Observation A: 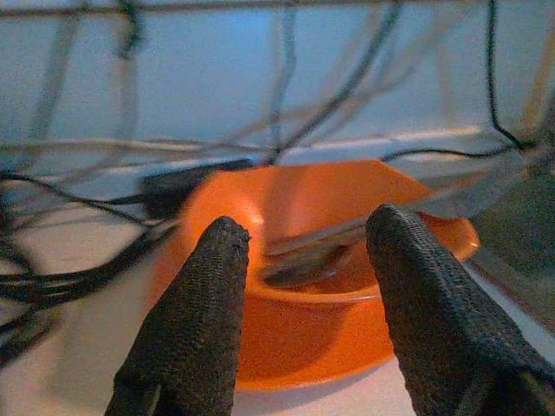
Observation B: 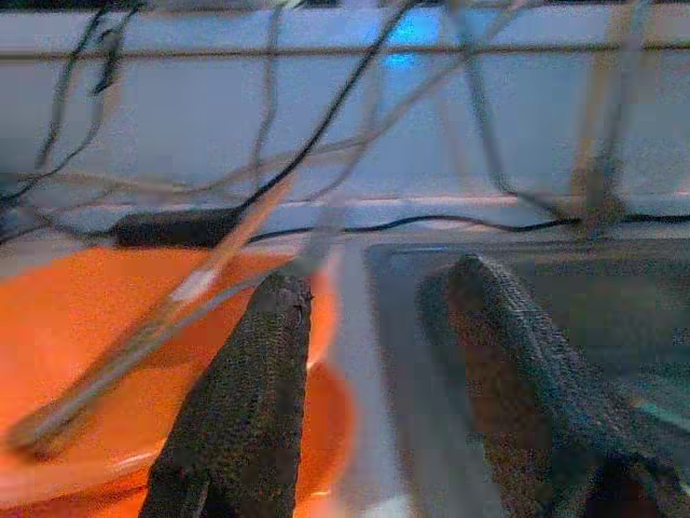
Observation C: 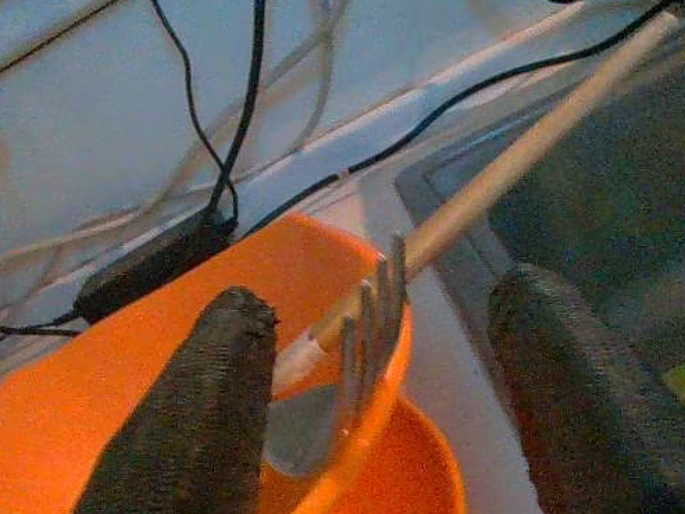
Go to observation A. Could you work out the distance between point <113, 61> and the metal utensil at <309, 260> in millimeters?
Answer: 275 millimeters
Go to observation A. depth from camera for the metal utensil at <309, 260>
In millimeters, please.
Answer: 258 millimeters
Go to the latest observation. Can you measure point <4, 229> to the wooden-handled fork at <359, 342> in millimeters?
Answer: 455 millimeters
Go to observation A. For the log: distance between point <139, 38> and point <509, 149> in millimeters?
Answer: 494 millimeters
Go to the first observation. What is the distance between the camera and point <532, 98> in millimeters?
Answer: 474 millimeters
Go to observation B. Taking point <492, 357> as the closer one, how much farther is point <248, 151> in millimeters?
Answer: 404 millimeters
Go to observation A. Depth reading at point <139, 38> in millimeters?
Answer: 338 millimeters
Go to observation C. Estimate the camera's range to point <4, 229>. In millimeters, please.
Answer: 474 millimeters
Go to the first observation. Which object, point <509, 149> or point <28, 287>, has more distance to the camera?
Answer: point <509, 149>
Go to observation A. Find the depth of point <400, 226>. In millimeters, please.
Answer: 87 millimeters
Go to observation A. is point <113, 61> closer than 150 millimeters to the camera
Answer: no
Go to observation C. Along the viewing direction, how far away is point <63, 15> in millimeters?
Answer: 393 millimeters
